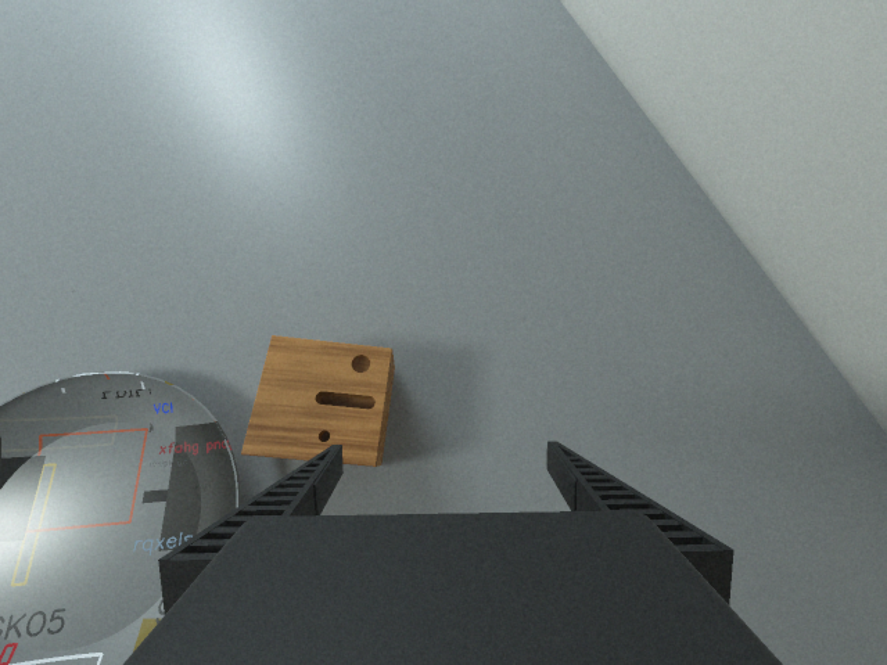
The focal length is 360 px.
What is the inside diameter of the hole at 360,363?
0.014 metres.

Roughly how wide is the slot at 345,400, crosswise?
0.010 metres.

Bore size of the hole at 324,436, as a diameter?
0.008 metres.

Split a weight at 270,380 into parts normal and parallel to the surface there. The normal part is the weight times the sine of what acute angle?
90°.

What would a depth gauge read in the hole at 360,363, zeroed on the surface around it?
0.006 metres.

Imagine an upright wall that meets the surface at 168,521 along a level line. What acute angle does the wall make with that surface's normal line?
0°.

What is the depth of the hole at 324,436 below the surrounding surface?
0.010 metres.

